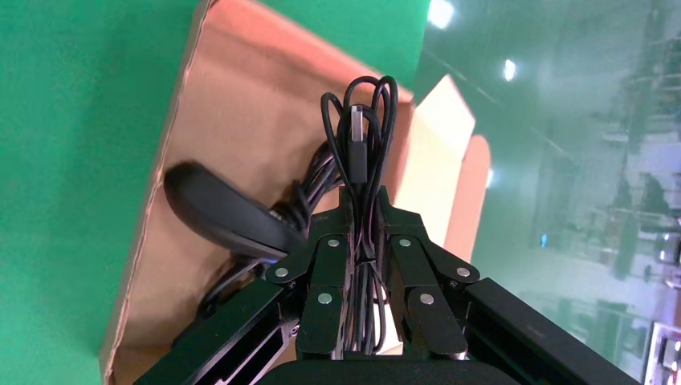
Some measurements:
**The mouse seen at column 224, row 212 — depth?
A) 23.0 centimeters
B) 14.8 centimeters
C) 35.7 centimeters**
A

**How far is the spot at column 298, row 113 from me, looking through this camera?
A) 16.0 centimeters
B) 29.1 centimeters
C) 52.9 centimeters**
B

**the spot at column 232, row 164 or the spot at column 122, row 289 nearer to camera
A) the spot at column 122, row 289
B) the spot at column 232, row 164**
A

**Say whether the spot at column 188, row 79 is located less than 40 centimeters from the camera that shot this.
A) No
B) Yes**
B

**Looking at this photo, what's the depth of the spot at column 88, row 308?
A) 21.7 centimeters
B) 11.0 centimeters
C) 42.8 centimeters**
A

**does the spot at column 125, row 228 exceed 40 centimeters in distance from the camera
A) Yes
B) No**
B

**Kindly provide the distance between the spot at column 50, row 154 and the mouse seen at column 224, row 212.
A) 22.0 centimeters
B) 10.1 centimeters**
B

